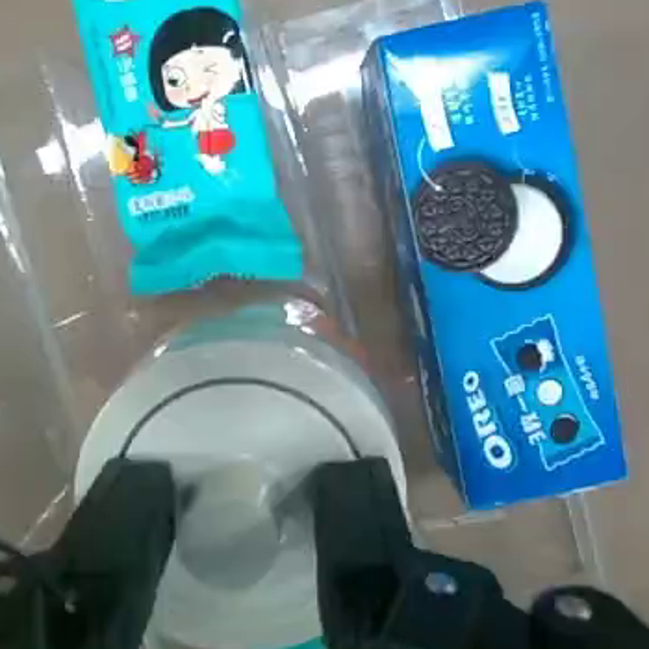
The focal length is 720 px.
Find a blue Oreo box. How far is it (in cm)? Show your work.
Position in the image: (475, 164)
Edges: (448, 22), (538, 496)
Apparent size = √((538 - 448)² + (496 - 22)²) = 482 px
Real size ≈ 17.2 cm
Depth = focal length × real size / apparent size = 720 × 17.2 / 482 = 25.7 cm
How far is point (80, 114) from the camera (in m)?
0.33
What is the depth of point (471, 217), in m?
0.25
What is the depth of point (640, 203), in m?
0.34
